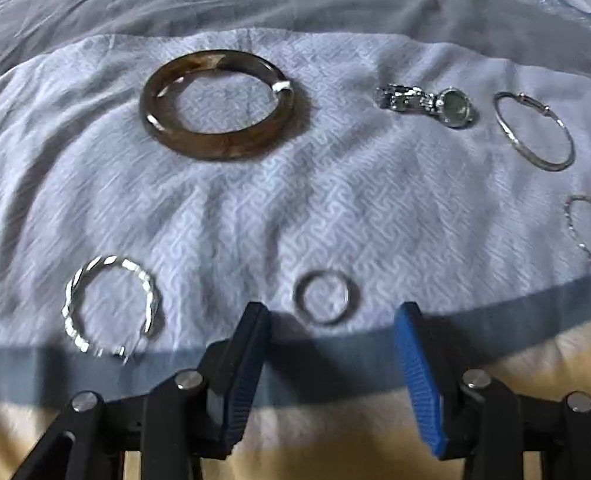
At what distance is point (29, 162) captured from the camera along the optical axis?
13.6 centimetres

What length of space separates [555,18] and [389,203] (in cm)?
41.0

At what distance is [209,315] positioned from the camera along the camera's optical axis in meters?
0.119

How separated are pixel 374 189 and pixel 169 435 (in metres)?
0.122

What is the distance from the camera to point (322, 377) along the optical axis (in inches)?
4.48

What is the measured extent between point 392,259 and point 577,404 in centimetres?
8.8

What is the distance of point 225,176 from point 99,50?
133 mm

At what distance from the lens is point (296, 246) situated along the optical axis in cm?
13.4

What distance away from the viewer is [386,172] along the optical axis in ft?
0.508

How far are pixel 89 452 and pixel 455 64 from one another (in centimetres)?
26.9

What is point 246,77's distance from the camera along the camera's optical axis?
17.3cm

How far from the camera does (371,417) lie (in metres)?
0.108

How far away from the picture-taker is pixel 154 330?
0.116m

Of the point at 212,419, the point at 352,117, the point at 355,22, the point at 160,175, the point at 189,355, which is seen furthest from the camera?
the point at 355,22

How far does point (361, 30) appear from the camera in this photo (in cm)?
20.8

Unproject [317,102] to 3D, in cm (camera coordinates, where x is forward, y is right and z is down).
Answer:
(17.1, 1.0, -6.9)

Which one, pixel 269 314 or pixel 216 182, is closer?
pixel 269 314

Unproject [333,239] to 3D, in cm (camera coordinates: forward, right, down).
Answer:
(13.6, 1.4, 0.0)

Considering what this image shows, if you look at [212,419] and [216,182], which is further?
[216,182]

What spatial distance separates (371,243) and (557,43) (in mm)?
337

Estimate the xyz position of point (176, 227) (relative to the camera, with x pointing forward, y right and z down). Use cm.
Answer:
(13.2, -4.5, -0.4)

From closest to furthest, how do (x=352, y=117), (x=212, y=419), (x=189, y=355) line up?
(x=212, y=419) < (x=189, y=355) < (x=352, y=117)

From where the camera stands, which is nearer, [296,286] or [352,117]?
[296,286]
